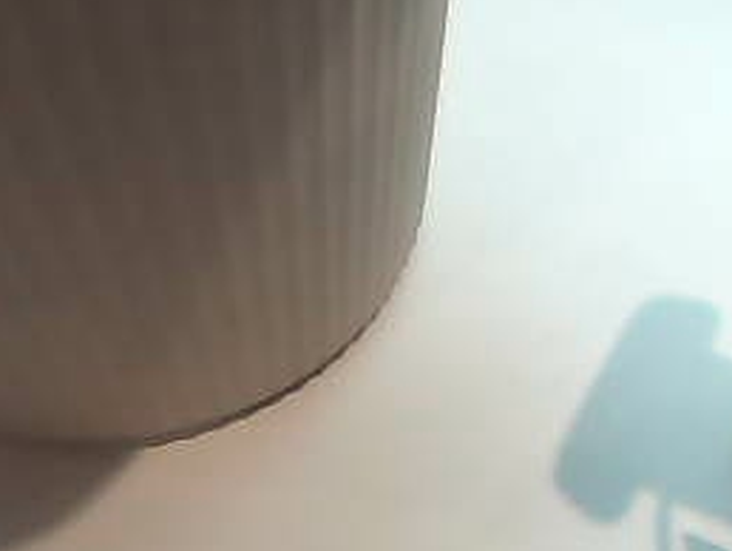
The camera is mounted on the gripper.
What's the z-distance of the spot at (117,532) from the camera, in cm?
36.6

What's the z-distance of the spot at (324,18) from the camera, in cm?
26.5

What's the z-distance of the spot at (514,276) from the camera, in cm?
41.2

